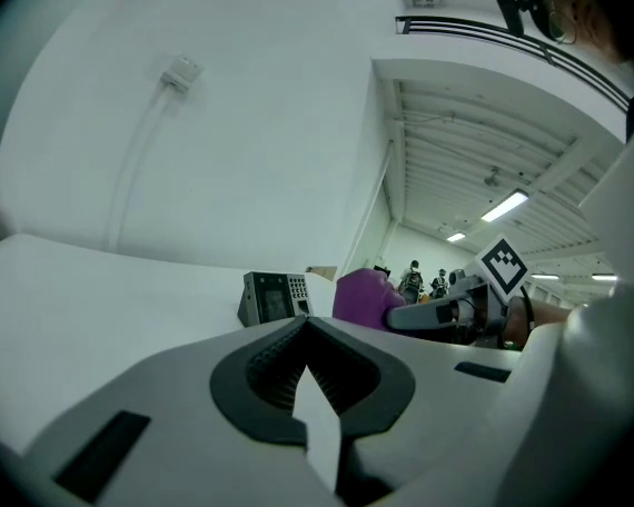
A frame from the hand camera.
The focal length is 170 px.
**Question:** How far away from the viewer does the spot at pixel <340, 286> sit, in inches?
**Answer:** It's roughly 9.2 inches from the lens.

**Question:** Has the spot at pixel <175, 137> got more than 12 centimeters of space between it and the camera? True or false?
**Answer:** true

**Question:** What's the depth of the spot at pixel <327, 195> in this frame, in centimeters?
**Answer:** It's roughly 106.7 centimeters from the lens.

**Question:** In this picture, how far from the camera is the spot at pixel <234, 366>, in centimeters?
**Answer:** Depth: 5.3 centimeters.

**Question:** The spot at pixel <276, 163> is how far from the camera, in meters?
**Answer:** Roughly 0.623 meters.

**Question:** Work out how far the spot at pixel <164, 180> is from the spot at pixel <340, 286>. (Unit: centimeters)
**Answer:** About 50.7 centimeters apart.

